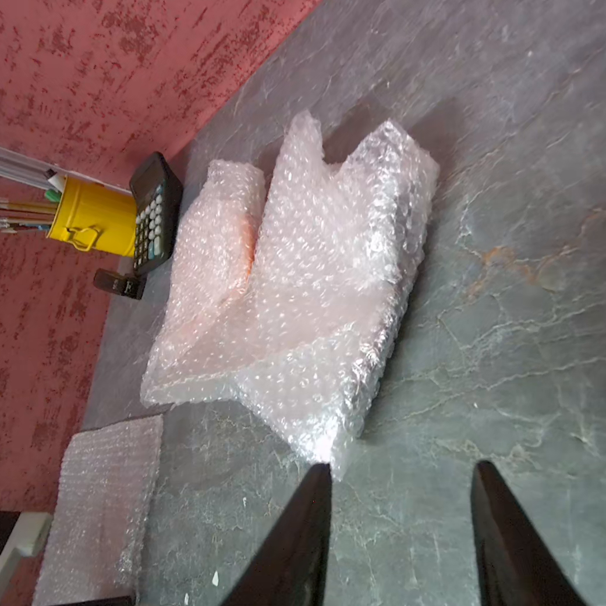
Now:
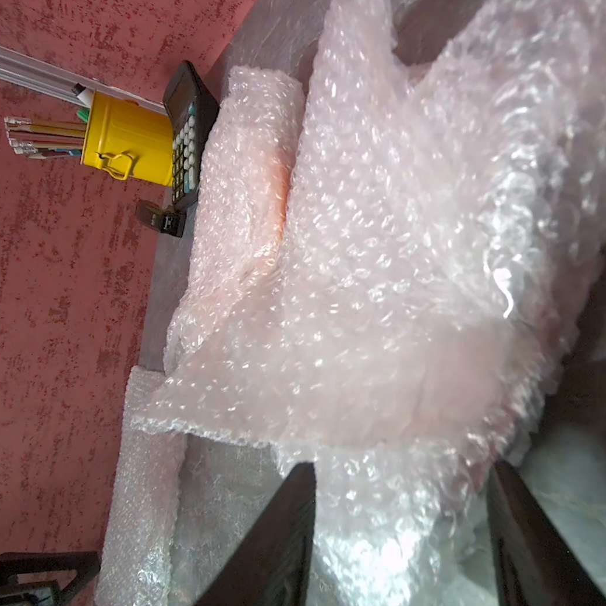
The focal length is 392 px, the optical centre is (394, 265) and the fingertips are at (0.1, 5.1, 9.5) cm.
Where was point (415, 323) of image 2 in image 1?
[337, 292]
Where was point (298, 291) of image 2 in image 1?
[267, 297]
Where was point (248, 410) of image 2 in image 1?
[240, 357]
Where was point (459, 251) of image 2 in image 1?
[357, 253]
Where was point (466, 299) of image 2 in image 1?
[361, 275]
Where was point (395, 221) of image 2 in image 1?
[326, 244]
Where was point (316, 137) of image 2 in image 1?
[278, 203]
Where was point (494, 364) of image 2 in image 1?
[375, 302]
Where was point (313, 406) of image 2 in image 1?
[282, 341]
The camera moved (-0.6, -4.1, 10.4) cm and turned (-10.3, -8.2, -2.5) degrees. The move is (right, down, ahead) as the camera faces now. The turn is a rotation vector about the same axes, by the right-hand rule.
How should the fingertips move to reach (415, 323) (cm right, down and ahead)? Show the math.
In image 1: (337, 292)
Lens distortion: small
Corrected for the turn = (337, 292) rotated by (10.3, 8.2, 2.5) degrees = (394, 220)
Disparity in y = 220 − 323 = -103 px
Pixels from centre = 220 − 265 = -45 px
Depth = (focal length × move down − pixels from centre × move ahead) / disparity = (392 × (-4.1) − (-45) × 10.4) / (-103) = (-1607.2 − (-468)) / (-103) = -1139.2 / (-103) = 11.1 cm
Right of the camera = (x − centre x) × depth / focal length = (415 − 394) × 11.1 / 392 = 0.6 cm
Down from the camera = (y − centre y) × depth / focal length = (323 − 265) × 11.1 / 392 = 1.6 cm
From the fingertips = (right, down, depth) − fingertips = (0.6, 1.6, 11.1) − (0.1, 5.1, 9.5) = (0.5, -3.5, 1.6) cm
Between the fingers? no
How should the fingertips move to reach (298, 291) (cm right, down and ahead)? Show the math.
In image 1: (267, 297)
Lens distortion: small
Corrected for the turn = (267, 297) rotated by (10.3, 8.2, 2.5) degrees = (327, 222)
Disparity in y = 222 − 291 = -69 px
Pixels from centre = 222 − 265 = -43 px
Depth = (focal length × move down − pixels from centre × move ahead) / disparity = (392 × (-4.1) − (-43) × 10.4) / (-69) = (-1607.2 − (-447.2)) / (-69) = -1160 / (-69) = 16.8 cm
Right of the camera = (x − centre x) × depth / focal length = (298 − 394) × 16.8 / 392 = -4.1 cm
Down from the camera = (y − centre y) × depth / focal length = (291 − 265) × 16.8 / 392 = 1.1 cm
From the fingertips = (right, down, depth) − fingertips = (-4.1, 1.1, 16.8) − (0.1, 5.1, 9.5) = (-4.2, -4.0, 7.3) cm
Between the fingers? no
